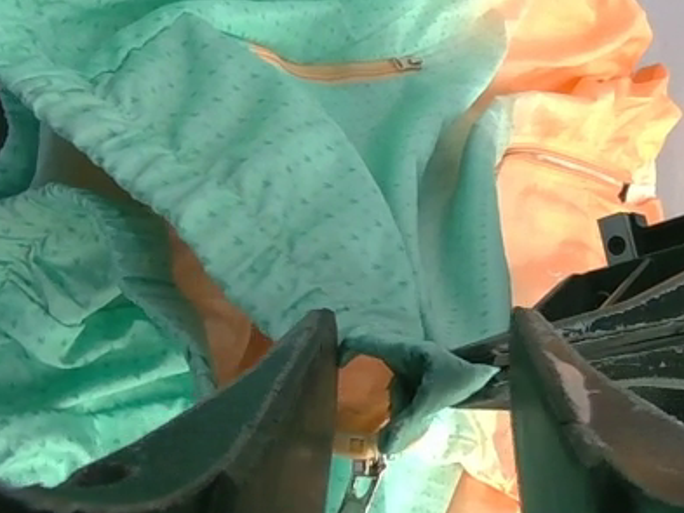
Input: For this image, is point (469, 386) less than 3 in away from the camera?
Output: no
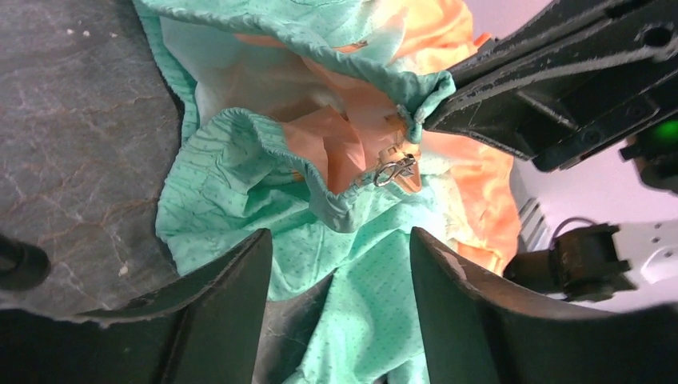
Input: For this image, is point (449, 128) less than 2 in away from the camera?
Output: no
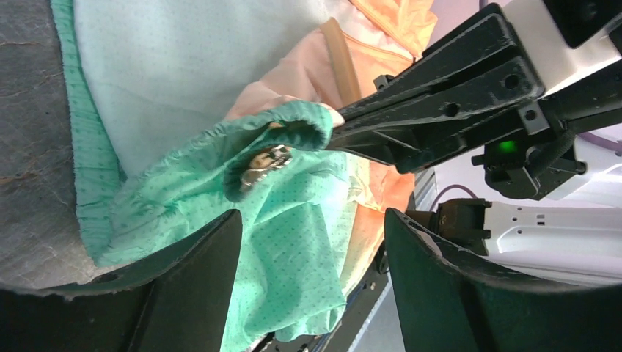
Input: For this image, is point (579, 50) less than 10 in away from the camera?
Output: yes
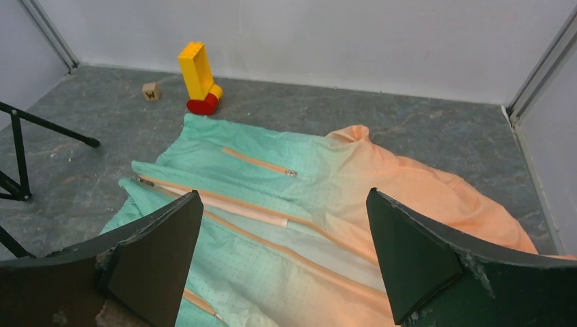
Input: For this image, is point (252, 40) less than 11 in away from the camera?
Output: no
